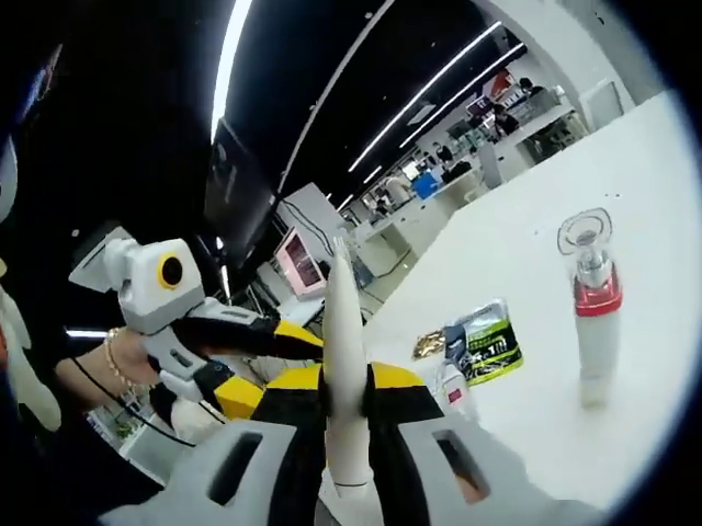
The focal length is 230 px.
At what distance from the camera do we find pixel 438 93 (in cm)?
442.8

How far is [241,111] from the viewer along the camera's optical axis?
201.8cm

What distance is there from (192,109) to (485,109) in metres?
5.047

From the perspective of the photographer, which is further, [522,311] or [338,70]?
[338,70]

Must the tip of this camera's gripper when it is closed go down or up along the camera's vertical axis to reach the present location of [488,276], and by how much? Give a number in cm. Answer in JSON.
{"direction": "up", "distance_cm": 2.8}

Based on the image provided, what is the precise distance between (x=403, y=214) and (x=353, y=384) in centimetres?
305.8

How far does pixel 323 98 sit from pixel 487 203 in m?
2.766

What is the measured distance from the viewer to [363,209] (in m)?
5.756

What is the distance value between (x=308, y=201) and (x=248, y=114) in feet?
9.646

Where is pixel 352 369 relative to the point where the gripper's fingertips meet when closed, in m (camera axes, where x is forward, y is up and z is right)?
(-0.038, 0.011, -0.009)

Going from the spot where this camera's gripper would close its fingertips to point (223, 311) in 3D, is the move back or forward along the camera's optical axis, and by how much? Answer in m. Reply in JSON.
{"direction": "forward", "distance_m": 0.056}

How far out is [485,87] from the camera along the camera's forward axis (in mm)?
3873

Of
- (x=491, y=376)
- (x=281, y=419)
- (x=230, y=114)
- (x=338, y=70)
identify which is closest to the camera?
(x=281, y=419)

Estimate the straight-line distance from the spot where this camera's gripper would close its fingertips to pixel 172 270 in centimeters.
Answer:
15.9

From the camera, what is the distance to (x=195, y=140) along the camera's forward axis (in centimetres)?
178.7

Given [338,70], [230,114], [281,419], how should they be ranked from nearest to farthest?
[281,419], [230,114], [338,70]

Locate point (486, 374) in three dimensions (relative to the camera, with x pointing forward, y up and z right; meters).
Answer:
(0.229, -0.140, 0.174)

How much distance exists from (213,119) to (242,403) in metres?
2.267

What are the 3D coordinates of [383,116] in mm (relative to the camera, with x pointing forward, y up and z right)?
(4215, 3143, 757)

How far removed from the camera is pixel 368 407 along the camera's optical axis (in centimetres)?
8.8

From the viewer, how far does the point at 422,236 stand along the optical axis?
113.60 inches

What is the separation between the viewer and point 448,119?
4813 millimetres

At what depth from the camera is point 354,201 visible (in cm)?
581.6

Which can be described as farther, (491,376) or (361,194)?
(361,194)

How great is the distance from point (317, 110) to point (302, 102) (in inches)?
11.76

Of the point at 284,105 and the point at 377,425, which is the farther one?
the point at 284,105

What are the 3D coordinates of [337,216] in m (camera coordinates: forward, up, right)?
(5.073, 1.040, -0.237)
